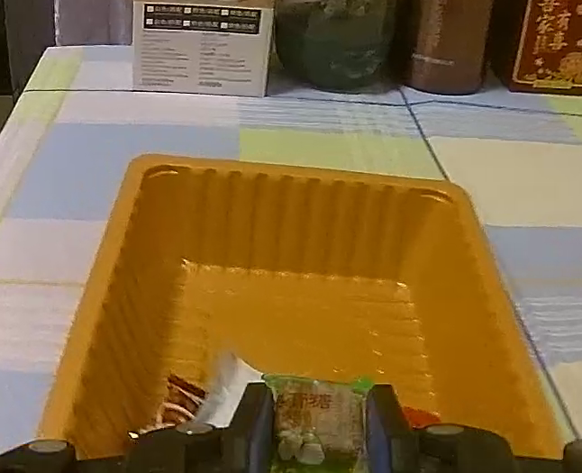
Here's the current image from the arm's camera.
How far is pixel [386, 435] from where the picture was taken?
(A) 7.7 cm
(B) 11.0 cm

B

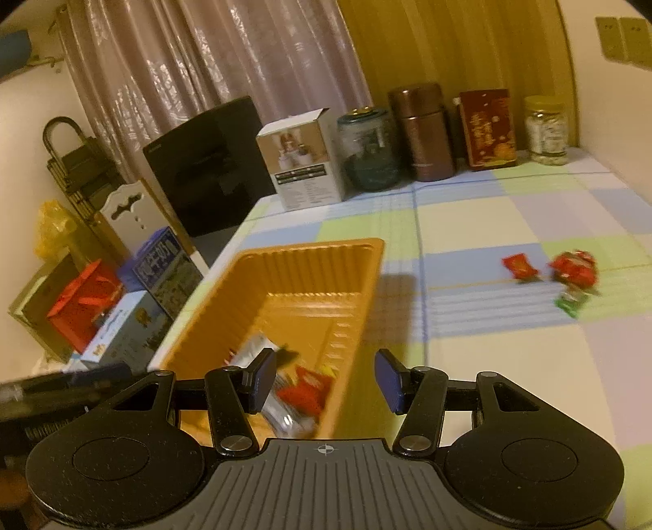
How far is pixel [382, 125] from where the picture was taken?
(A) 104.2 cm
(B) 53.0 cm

B

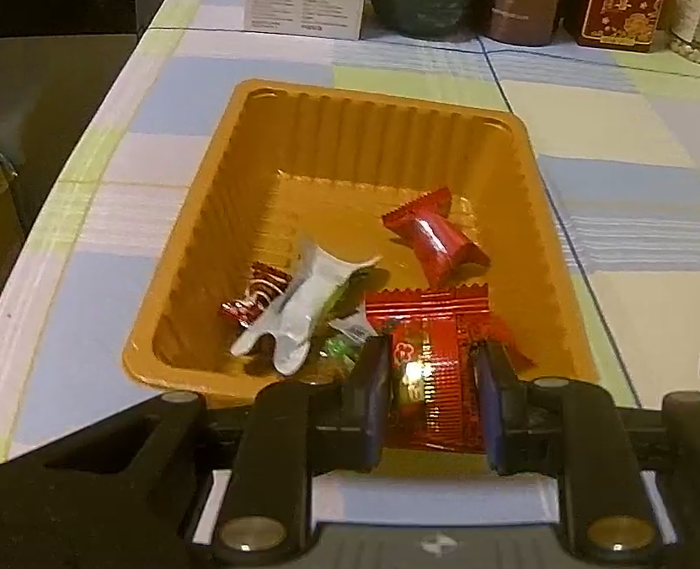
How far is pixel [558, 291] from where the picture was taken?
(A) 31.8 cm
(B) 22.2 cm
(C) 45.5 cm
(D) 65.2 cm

A

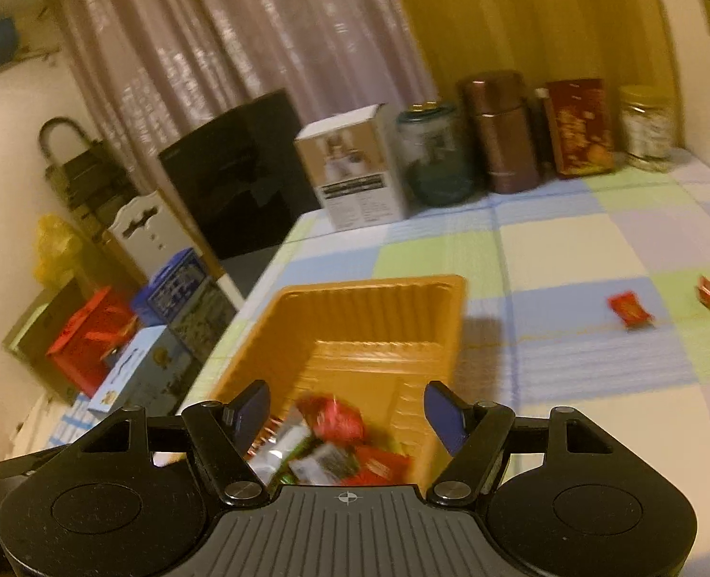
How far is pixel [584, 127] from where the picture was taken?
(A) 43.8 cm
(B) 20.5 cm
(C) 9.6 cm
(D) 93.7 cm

A

